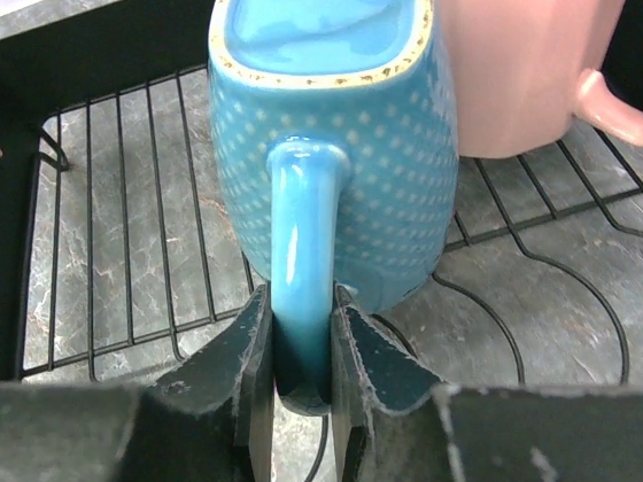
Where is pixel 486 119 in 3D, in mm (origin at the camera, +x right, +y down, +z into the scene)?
(62, -46, 188)

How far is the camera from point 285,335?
115mm

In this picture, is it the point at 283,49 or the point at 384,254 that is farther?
the point at 384,254

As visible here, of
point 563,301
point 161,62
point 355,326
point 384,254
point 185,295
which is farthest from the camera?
point 161,62

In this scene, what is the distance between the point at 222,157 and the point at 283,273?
39 mm

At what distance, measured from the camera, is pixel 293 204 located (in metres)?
0.114

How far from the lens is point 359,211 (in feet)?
0.418

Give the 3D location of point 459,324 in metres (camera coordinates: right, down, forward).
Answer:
(0.057, 0.034, 0.206)

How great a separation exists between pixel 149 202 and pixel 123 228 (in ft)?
0.064

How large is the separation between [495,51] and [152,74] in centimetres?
18.4

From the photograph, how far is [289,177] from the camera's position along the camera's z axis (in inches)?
4.48

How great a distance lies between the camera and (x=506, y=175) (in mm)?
235

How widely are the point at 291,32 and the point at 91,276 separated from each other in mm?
182

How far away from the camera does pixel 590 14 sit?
0.153 meters

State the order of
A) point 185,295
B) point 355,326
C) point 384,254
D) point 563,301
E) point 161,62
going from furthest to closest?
point 161,62 → point 185,295 → point 563,301 → point 384,254 → point 355,326

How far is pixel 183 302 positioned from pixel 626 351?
0.186 m

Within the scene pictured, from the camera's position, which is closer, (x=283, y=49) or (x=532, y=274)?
(x=283, y=49)

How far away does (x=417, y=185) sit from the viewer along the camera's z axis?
129mm

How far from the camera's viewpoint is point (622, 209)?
218 millimetres

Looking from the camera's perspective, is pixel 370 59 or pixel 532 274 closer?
pixel 370 59

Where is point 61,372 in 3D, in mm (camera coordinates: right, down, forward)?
(-120, 61, 225)

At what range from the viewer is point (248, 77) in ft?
0.359

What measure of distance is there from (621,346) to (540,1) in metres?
0.130
